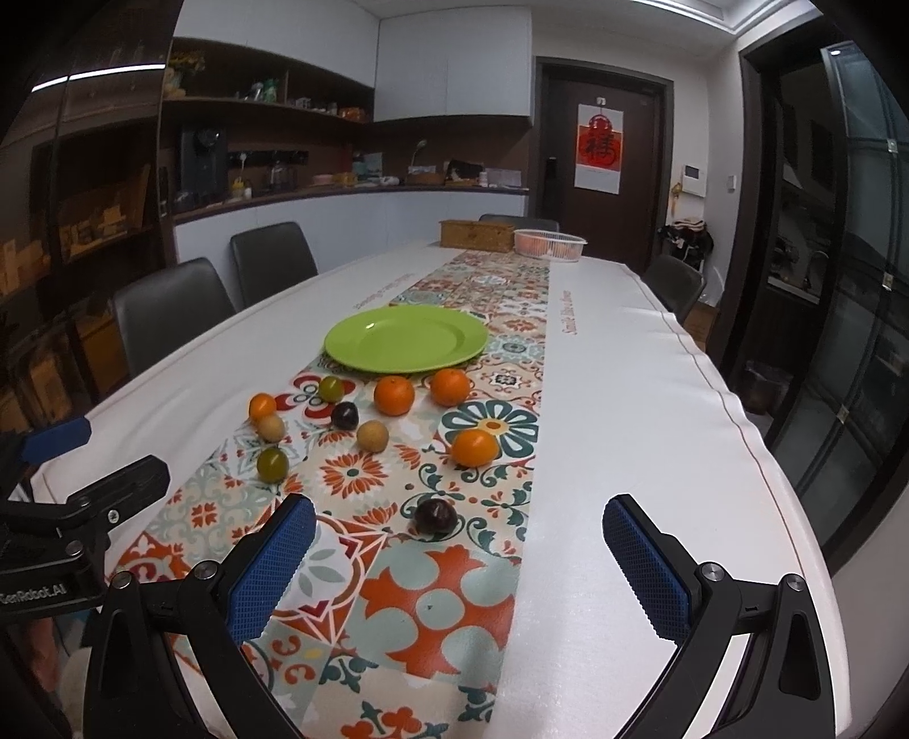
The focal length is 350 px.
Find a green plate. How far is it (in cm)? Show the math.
Location: (402, 340)
Edges: (324, 341), (487, 337)
Size in pixels = √((487 - 324)² + (341 - 337)²) = 163 px
True size ≈ 22.1 cm
Depth = focal length × true size / size in pixels = 350 × 22.1 / 163 = 47.5 cm
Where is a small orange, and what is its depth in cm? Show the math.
Location: (392, 396)
Edges: (374, 395), (414, 395)
Size in pixels = 414 - 374 = 40 px
True size ≈ 3.9 cm
Depth = focal length × true size / size in pixels = 350 × 3.9 / 40 = 34.1 cm
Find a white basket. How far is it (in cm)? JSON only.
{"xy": [541, 245], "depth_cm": 108.1}
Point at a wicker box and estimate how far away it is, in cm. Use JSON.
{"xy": [462, 235], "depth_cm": 117.9}
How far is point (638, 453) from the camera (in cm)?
30.4
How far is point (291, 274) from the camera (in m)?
1.214
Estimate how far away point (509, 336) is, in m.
0.523
